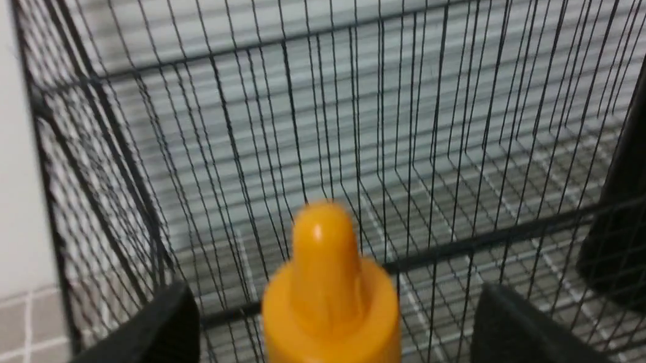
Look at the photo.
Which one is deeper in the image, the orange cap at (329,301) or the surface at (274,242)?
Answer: the surface at (274,242)
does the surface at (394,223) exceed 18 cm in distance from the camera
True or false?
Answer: true
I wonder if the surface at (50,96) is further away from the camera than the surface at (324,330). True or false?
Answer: true
